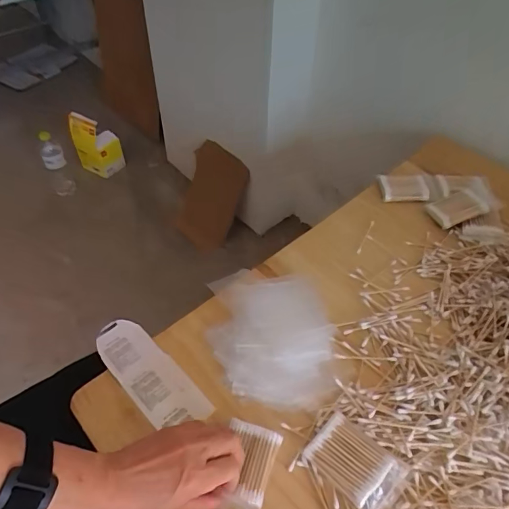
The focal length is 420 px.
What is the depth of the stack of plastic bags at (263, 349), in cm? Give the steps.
Endpoints: (282, 277), (282, 408)
Actual size: about 16.0 cm
Size in the image = 408 - 277 = 131 px
Distance = focal length * actual size / size in the image = 420 * 16.0 / 131 = 51.3 cm
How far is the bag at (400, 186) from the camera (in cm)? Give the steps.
Endpoints: (380, 189), (428, 188)
Actual size: about 7.9 cm
Size in the image = sqrt((428 - 380)^2 + (189 - 188)^2) = 48 px
Distance = focal length * actual size / size in the image = 420 * 7.9 / 48 = 69.1 cm
